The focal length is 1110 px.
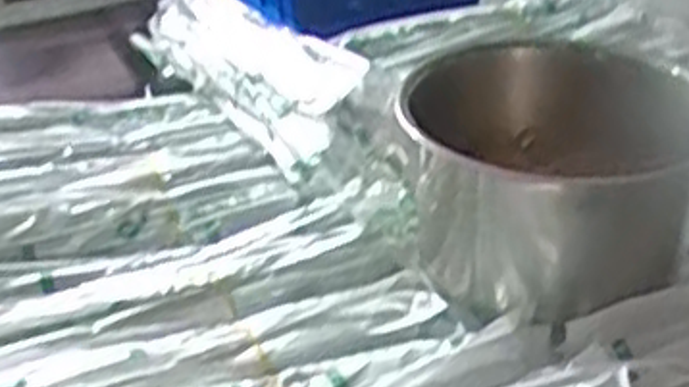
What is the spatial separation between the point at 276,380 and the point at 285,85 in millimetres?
228

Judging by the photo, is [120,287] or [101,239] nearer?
[120,287]

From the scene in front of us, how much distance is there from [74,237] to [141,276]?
0.235 ft

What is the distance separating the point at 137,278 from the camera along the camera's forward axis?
0.49 meters

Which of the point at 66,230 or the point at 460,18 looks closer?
the point at 66,230

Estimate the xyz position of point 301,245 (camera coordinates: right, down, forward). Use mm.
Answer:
(-20, 24, 502)

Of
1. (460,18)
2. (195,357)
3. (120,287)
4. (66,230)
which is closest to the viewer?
(195,357)

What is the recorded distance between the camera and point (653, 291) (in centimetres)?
45.5

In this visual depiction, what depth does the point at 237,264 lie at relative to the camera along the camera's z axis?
0.49 meters

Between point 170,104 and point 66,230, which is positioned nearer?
point 66,230

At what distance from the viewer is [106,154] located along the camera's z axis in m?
0.63

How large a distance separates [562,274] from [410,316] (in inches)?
2.54

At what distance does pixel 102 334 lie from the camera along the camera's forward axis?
1.506 feet

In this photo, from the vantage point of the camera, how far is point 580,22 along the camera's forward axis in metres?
0.78

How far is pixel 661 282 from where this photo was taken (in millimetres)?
459

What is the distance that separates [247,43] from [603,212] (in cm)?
29.8

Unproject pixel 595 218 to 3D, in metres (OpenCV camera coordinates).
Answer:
(0.099, 0.010, 0.439)

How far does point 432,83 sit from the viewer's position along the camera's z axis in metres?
0.49

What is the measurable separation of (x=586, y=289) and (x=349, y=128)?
6.04 inches

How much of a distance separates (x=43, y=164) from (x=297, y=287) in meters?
0.20

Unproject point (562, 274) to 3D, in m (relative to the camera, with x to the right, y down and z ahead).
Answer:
(0.088, 0.032, 0.448)

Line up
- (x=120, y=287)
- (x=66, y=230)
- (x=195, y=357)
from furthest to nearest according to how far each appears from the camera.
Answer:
(x=66, y=230)
(x=120, y=287)
(x=195, y=357)

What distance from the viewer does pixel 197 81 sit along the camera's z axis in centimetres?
68.5
